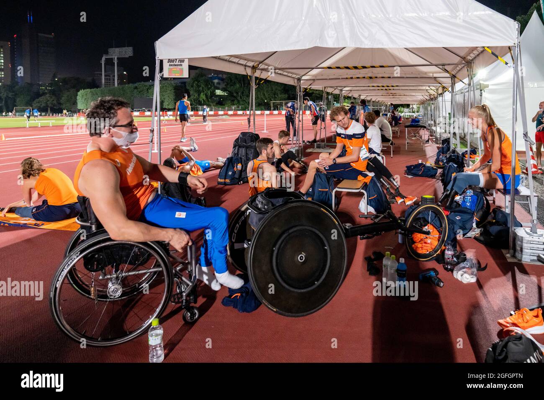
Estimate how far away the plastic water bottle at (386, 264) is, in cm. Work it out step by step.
Opposite edges: (387, 251), (384, 280)
Physical size ~ 29.8 cm
Size in the image = sqrt((387 - 384)**2 + (280 - 251)**2) = 29 px
Focal length ~ 410 px
Distance = focal length * physical size / size in the image = 410 * 29.8 / 29 = 421.3 cm
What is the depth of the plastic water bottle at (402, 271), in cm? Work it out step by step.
Opposite edges: (402, 257), (400, 281)
Physical size ~ 22.5 cm
Size in the image = sqrt((402 - 400)**2 + (281 - 257)**2) = 24 px
Distance = focal length * physical size / size in the image = 410 * 22.5 / 24 = 384.4 cm
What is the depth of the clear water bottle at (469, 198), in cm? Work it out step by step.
Opposite edges: (469, 189), (472, 210)
Physical size ~ 29.6 cm
Size in the image = sqrt((472 - 469)**2 + (210 - 189)**2) = 21 px
Distance = focal length * physical size / size in the image = 410 * 29.6 / 21 = 577.9 cm
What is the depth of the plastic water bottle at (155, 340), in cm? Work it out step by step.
Opposite edges: (155, 318), (156, 362)
Physical size ~ 29.4 cm
Size in the image = sqrt((156 - 155)**2 + (362 - 318)**2) = 44 px
Distance = focal length * physical size / size in the image = 410 * 29.4 / 44 = 274.0 cm
